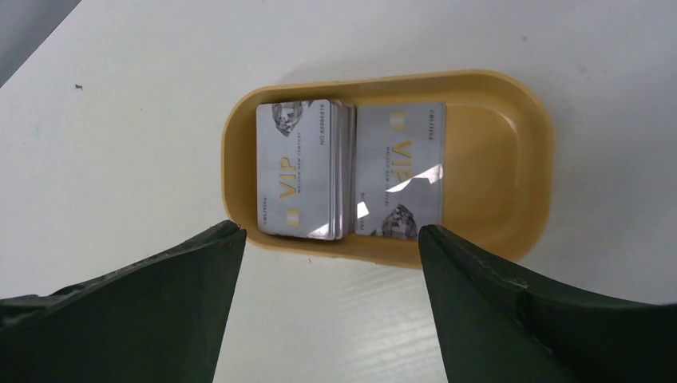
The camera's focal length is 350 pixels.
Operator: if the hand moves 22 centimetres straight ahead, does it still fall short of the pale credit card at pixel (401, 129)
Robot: Nope
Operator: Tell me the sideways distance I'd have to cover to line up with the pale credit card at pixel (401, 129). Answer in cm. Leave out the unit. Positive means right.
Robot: 4.4
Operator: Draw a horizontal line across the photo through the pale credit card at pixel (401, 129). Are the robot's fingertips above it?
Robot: Nope
